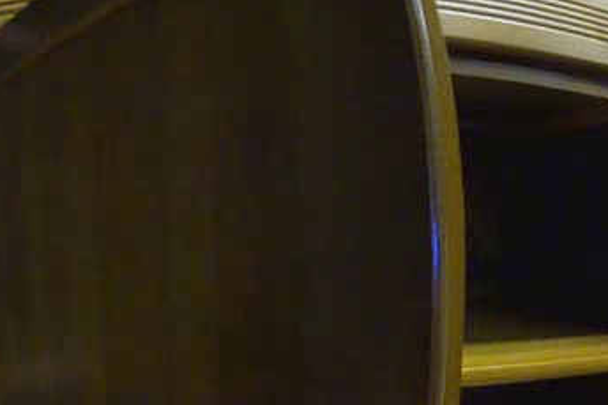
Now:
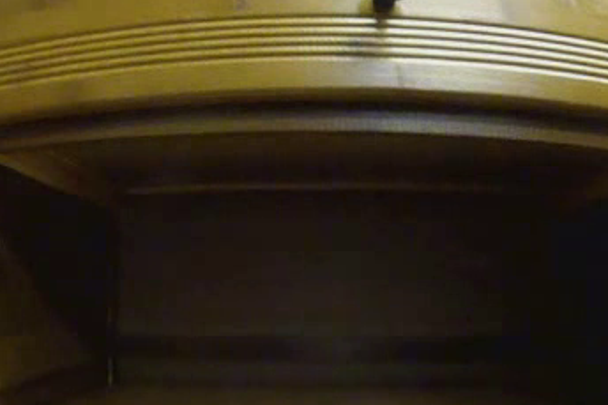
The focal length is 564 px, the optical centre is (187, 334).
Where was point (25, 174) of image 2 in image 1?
[24, 97]
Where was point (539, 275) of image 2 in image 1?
[486, 205]
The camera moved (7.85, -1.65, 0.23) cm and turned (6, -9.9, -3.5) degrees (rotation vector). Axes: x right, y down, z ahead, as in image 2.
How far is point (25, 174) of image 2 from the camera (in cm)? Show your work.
In image 1: (24, 97)
Lens distortion: too large to triangulate
Depth ≈ 40.3 cm
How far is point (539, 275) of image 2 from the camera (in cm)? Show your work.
In image 1: (486, 205)
Lens distortion: too large to triangulate
Depth ≈ 56.1 cm
